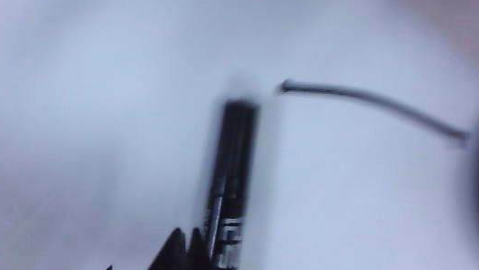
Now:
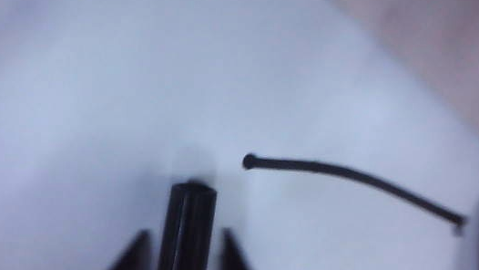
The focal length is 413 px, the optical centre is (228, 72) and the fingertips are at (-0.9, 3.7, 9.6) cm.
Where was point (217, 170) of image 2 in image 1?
[260, 91]
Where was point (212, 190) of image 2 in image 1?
[257, 102]
